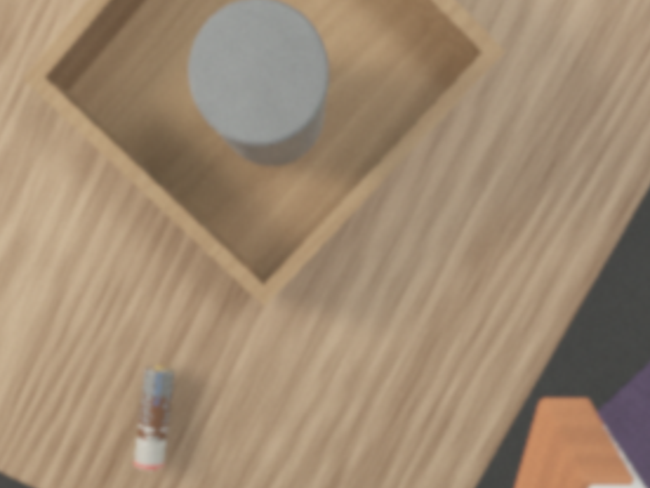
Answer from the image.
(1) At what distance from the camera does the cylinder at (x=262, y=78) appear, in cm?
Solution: 24.6
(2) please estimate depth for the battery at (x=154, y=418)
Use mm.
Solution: 317
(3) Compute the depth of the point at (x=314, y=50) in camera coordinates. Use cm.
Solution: 24.7
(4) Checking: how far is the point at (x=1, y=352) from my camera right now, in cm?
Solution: 32.9
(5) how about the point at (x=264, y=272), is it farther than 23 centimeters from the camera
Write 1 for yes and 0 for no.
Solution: 1
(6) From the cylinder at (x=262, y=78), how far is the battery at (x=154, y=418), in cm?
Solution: 16.9
